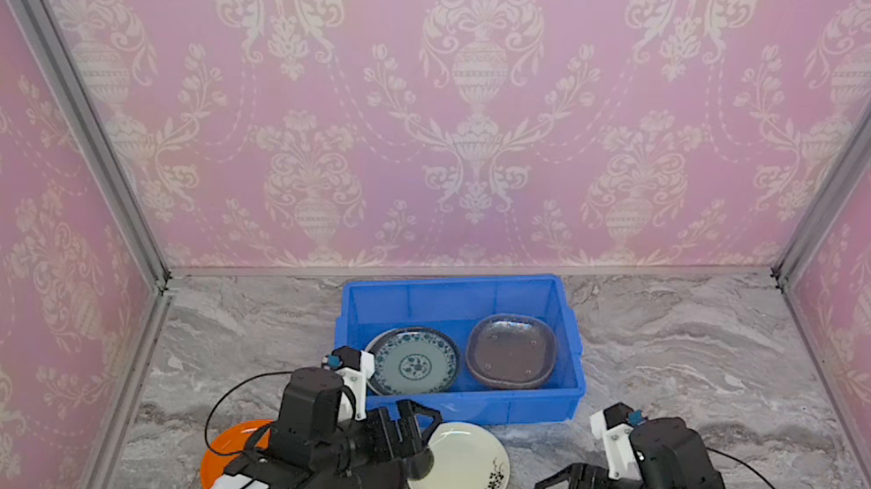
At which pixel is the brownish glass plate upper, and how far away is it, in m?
(510, 349), 1.100 m
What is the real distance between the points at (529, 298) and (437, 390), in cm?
24.1
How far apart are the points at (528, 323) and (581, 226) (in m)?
0.223
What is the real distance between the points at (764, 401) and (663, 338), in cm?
18.7
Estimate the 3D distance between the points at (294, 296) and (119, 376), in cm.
33.3
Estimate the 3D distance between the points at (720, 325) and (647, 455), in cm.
60.0
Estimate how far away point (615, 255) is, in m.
1.248
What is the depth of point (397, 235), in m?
1.210
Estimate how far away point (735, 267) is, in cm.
127.5
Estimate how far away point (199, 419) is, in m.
1.035
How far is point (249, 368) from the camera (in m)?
1.103
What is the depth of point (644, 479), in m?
0.669
